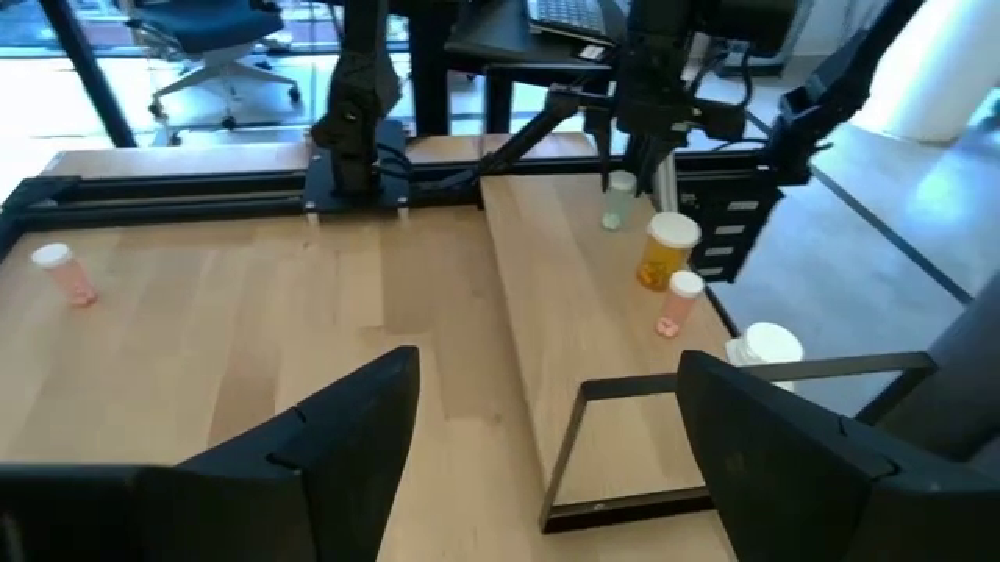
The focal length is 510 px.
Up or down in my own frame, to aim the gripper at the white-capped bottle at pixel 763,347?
down
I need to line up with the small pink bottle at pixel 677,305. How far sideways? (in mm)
135 right
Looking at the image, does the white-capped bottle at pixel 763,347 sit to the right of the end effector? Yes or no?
yes
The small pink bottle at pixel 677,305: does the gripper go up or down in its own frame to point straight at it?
down
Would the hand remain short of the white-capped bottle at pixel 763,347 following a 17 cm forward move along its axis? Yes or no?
yes
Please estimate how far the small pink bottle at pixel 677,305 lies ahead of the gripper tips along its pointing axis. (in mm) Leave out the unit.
301
